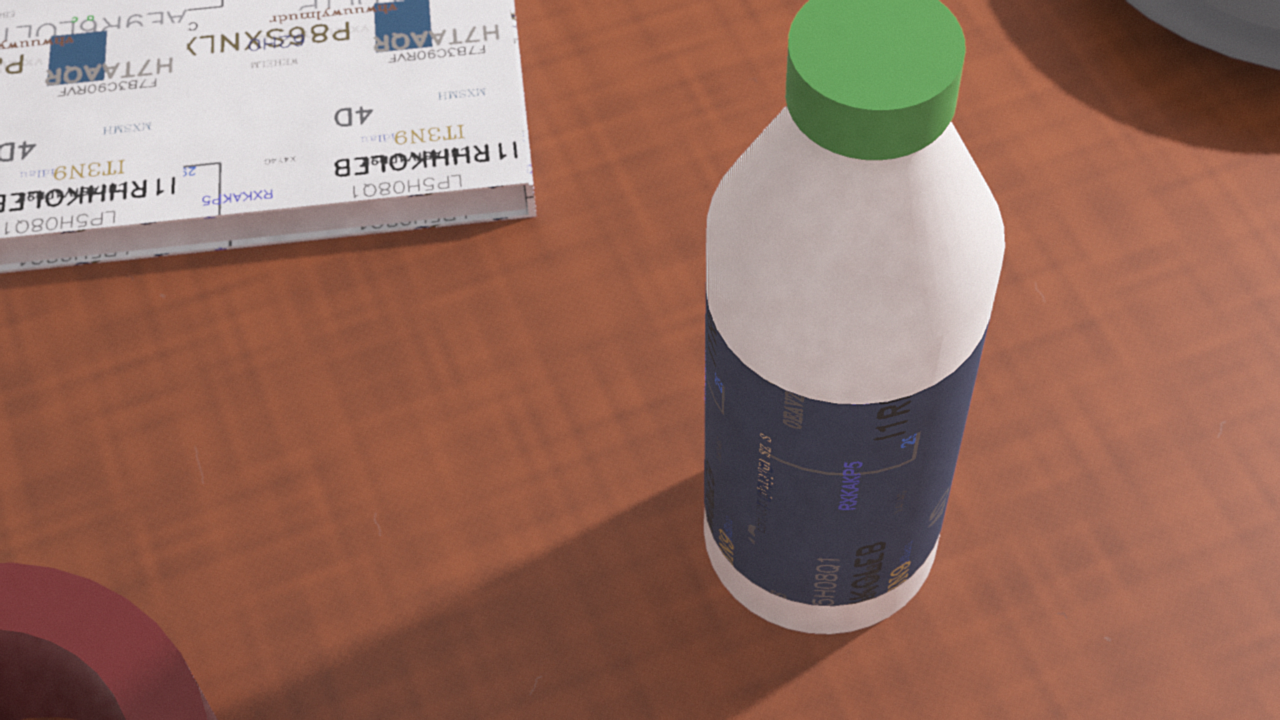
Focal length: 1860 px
Seen from the camera, the bottle near column 845, row 320 lies at a depth of 34.0 cm.
Seen from the camera, the point at column 177, row 173 lies at a depth of 50.7 cm.
Of the pair the point at column 111, row 353 and the point at column 3, row 640, the one farther out is the point at column 111, row 353.
From the look of it, the point at column 710, row 312 is 37.0 cm from the camera.
The z-distance from the camera to the point at column 675, row 246 is 50.8 cm.
The estimated distance from the bottle near column 845, row 320 to the point at column 111, row 353 is 23.5 cm.
